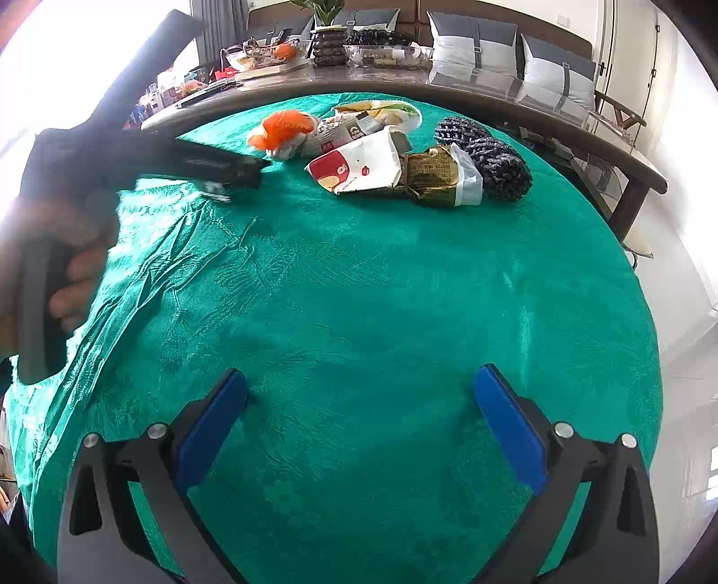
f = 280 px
The orange bag @ (283, 128) is how far from the camera, in cm? Tell me briefly. Roughly 17.1 centimetres from the viewpoint.
How far away from the viewer does the crumpled gold wrapper sit, in cm? Answer in a sentence. The camera is 16.3 centimetres from the crumpled gold wrapper.
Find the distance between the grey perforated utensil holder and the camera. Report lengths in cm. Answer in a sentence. I can't find the grey perforated utensil holder in this picture.
Along the viewing direction, how far away is point (133, 298), in cm? Tell me briefly. Approximately 13.5 centimetres.
